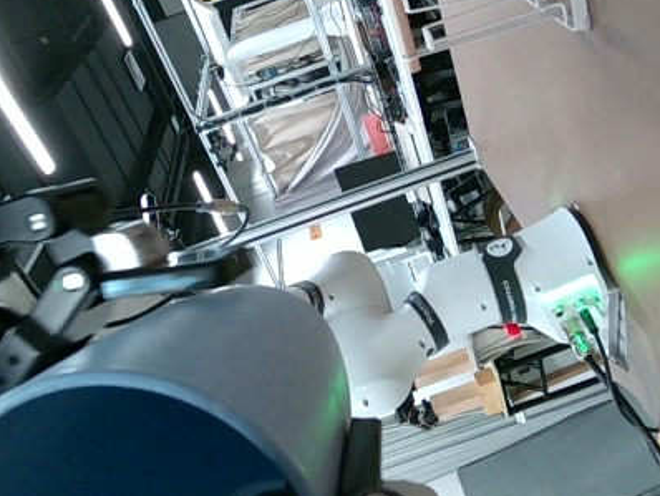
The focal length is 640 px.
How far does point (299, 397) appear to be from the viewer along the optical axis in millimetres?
134

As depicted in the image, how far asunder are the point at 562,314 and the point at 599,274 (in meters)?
0.075

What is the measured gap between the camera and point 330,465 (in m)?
0.128

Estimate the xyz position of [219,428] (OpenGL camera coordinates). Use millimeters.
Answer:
(-31, -52, -191)

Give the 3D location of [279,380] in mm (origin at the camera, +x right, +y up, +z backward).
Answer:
(-10, -27, -133)

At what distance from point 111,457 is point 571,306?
768 mm

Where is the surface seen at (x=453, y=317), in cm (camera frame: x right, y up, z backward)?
(17.0, -9.5, -87.2)

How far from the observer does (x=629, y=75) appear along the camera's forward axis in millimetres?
574

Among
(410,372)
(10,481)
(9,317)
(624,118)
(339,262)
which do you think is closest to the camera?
(10,481)

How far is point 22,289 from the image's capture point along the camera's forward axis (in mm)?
238

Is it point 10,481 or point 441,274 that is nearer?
point 10,481

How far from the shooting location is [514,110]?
3.355 ft

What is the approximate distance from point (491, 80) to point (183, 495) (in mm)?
1054

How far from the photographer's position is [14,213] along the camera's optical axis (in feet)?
0.706

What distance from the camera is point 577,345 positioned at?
2.894ft

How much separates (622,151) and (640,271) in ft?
0.502

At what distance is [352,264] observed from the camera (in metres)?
0.932

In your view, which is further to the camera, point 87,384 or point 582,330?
point 582,330

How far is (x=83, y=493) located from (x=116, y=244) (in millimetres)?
80

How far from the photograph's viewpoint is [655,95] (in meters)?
0.535

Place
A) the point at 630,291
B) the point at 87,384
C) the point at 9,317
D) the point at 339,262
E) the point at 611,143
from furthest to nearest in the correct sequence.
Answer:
the point at 339,262
the point at 630,291
the point at 611,143
the point at 9,317
the point at 87,384

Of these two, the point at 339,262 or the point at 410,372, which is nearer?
the point at 410,372

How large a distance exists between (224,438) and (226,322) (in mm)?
59
